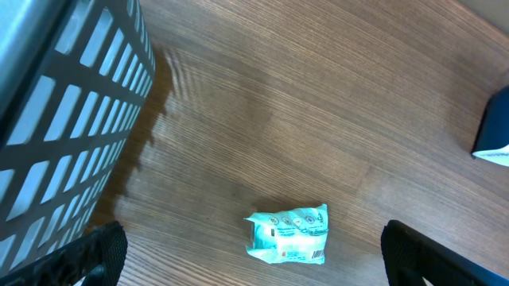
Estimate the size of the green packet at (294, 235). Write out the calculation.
Real span ≈ 9.8 cm
Edges: (251, 237), (327, 234)
Span in the image = sqrt((327 - 251)^2 + (237 - 234)^2) = 76 px
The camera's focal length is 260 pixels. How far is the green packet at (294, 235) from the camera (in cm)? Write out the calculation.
Depth = focal length * real span / span in the image = 260 * 9.8 / 76 = 33.5 cm
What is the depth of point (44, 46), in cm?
7.9
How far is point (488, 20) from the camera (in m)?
0.392
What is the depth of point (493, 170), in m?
0.405
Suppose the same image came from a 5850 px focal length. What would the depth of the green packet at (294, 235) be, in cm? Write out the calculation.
Depth = focal length * real span / span in the image = 5850 * 9.8 / 76 = 754.3 cm
